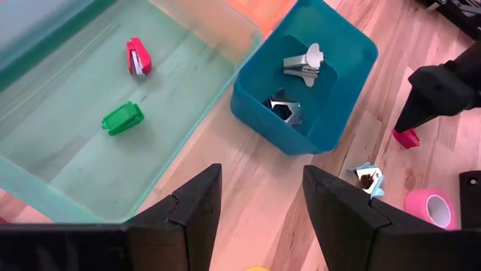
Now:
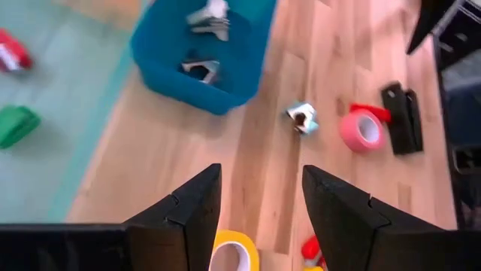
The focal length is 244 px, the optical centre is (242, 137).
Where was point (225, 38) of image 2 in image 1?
[311, 85]
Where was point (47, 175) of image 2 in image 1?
[134, 166]
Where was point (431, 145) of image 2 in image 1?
out of view
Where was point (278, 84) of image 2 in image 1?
[351, 140]
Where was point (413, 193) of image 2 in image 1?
out of view
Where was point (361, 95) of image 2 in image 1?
[436, 174]
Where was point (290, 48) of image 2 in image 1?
[369, 108]
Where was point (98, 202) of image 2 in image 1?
hidden
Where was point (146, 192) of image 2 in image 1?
hidden
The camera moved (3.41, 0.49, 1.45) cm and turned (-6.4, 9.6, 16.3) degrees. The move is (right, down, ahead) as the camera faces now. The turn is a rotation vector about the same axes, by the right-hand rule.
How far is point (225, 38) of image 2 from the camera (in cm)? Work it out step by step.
In image 1: (311, 85)
Lens distortion: small
Without the rotation = (311, 85) rotated by (6.4, -9.6, -16.3) degrees = (249, 46)
Parallax in x = 249 - 225 = 24 px
Pixels from centre = 249 - 242 = 7 px
Depth = (focal length * move right - pixels from centre * move ahead) / parallax = (244 * 3.41 - 7 * 1.45) / 24 = (832.04 - 10.15) / 24 = 821.89 / 24 = 34.2 cm
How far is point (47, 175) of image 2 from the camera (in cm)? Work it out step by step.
In image 1: (134, 166)
Lens distortion: small
Without the rotation = (134, 166) rotated by (6.4, -9.6, -16.3) degrees = (93, 178)
Parallax in x = 93 - 47 = 46 px
Pixels from centre = 93 - 242 = -149 px
Depth = (focal length * move right - pixels from centre * move ahead) / parallax = (244 * 3.41 - (-149) * 1.45) / 46 = (832.04 - (-216.05)) / 46 = 1048.09 / 46 = 22.8 cm
